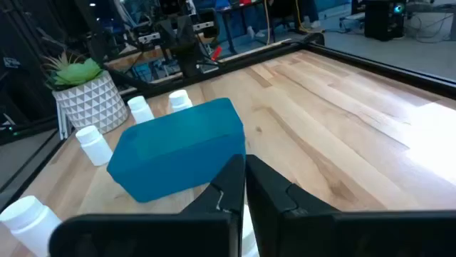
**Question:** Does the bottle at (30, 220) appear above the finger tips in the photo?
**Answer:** No.

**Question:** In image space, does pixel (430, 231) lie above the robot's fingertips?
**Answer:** No.

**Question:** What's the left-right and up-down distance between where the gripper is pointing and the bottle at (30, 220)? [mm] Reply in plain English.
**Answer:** 235 mm left and 136 mm down in the end effector's frame.

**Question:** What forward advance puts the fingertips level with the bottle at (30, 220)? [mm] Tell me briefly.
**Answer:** Still 113 mm.

